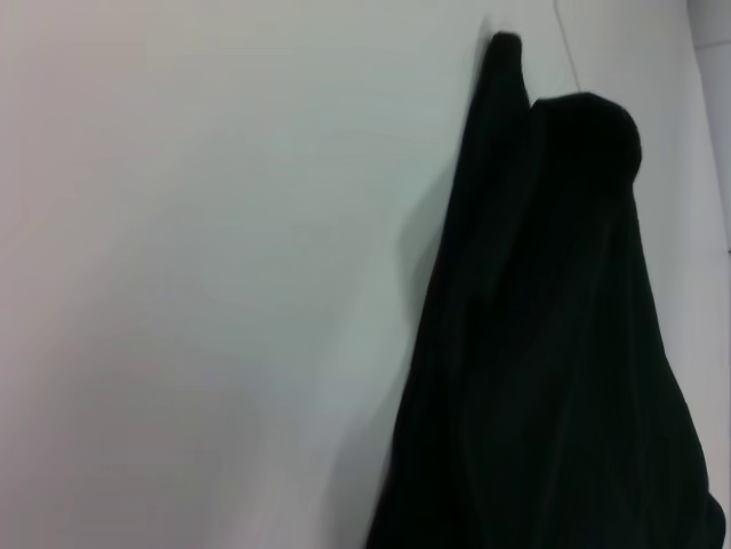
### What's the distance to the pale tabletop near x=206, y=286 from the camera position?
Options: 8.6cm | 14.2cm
14.2cm

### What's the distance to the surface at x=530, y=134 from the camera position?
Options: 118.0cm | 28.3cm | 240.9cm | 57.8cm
28.3cm

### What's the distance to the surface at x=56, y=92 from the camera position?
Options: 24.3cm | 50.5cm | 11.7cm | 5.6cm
11.7cm

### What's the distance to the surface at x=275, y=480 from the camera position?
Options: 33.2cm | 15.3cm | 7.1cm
15.3cm

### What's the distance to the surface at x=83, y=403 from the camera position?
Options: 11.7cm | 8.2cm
11.7cm

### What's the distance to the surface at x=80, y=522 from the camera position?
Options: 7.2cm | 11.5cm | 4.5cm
11.5cm

